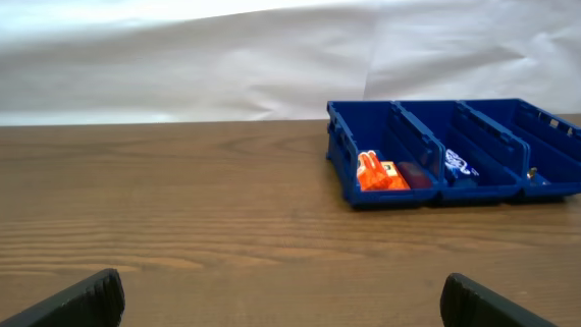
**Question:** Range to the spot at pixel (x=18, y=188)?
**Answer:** The spot at pixel (x=18, y=188) sits about 40.6 cm away.

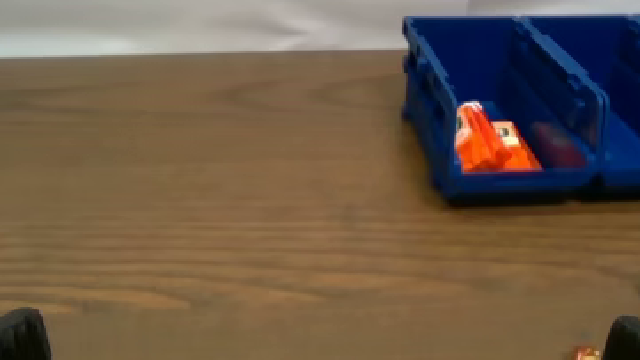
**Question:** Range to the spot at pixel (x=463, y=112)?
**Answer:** The spot at pixel (x=463, y=112) sits about 41.4 cm away.

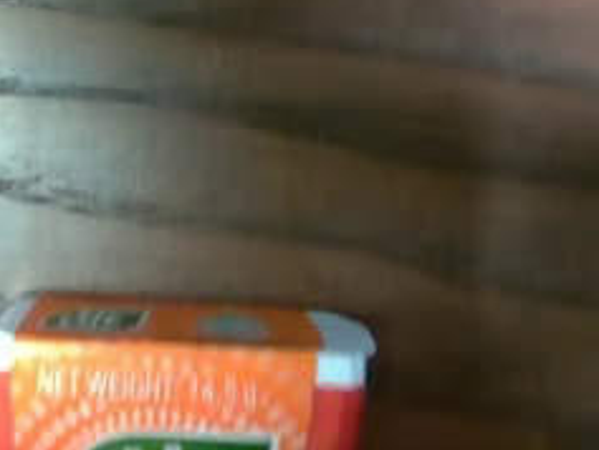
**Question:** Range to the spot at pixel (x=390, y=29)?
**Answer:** The spot at pixel (x=390, y=29) sits about 8.6 cm away.

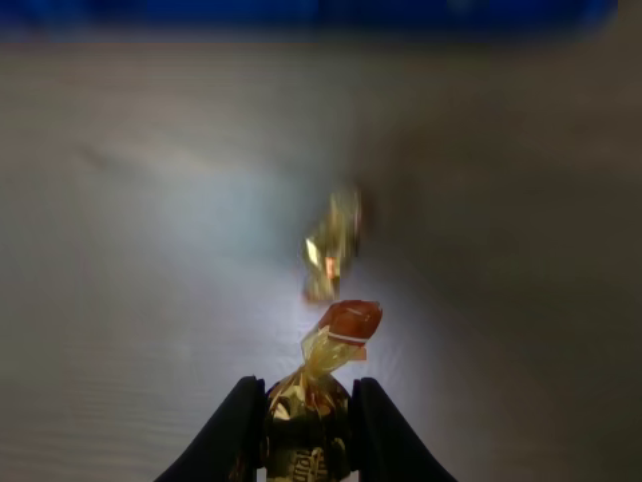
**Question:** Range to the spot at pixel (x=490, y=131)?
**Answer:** The spot at pixel (x=490, y=131) sits about 19.5 cm away.

